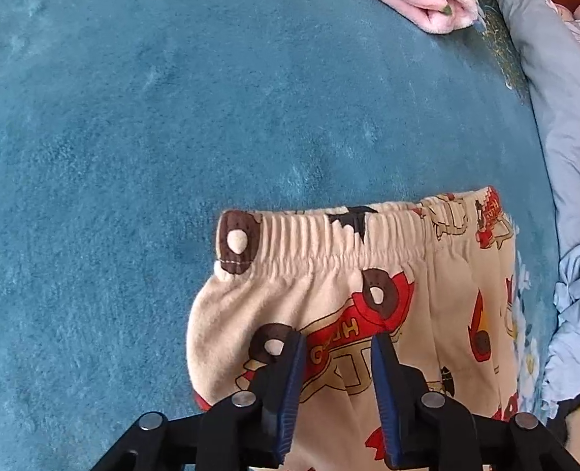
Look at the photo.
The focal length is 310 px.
What's the distance from my viewpoint to the spot at [556, 101]? Tell me briefly. Answer: Looks like 31.7 cm.
From the camera's point of view, is the spot at [221, 33] or the spot at [93, 172] farther away? Tell me briefly. Answer: My answer is the spot at [221, 33].
In terms of distance from the camera, does the spot at [124, 459] exceed the spot at [312, 380]? Answer: no
Camera-to-spot at [298, 120] range? Tell me briefly. Answer: It's about 14.2 cm away.
Find the distance between the spot at [312, 380] and the spot at [221, 33]. Tell me briefly. Answer: About 16.4 cm, straight-line.
